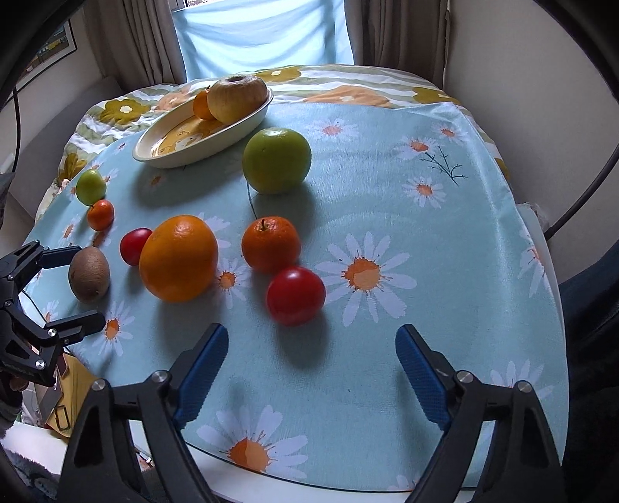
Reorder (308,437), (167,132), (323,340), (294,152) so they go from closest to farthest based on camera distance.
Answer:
(308,437) → (323,340) → (294,152) → (167,132)

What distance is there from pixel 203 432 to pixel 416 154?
28.8 cm

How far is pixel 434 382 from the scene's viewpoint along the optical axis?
0.225 ft

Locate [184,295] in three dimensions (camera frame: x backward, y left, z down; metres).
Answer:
(-0.125, 0.074, 0.018)

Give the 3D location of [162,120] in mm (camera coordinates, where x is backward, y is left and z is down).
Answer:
(-262, 227, -221)

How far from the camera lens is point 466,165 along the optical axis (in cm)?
19.6

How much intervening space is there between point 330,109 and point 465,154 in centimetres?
18.0

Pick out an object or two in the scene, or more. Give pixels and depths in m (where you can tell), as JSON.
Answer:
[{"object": "dark cable", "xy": [585, 196]}, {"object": "quilted flowered cloth", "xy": [348, 83], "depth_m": 0.722}, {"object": "red plum", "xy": [295, 295], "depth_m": 0.118}]

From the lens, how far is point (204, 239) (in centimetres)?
12.8

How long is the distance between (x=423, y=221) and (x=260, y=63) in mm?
1589

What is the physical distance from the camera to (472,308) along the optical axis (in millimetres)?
127

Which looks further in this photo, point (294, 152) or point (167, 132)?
point (167, 132)

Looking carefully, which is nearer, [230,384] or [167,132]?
[230,384]

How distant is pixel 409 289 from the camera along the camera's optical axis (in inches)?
5.46

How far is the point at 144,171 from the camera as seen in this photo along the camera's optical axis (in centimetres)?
24.3

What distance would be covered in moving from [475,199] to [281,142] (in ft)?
0.57

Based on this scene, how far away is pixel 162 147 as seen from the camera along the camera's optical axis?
0.841ft

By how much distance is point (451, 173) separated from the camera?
19.0 centimetres
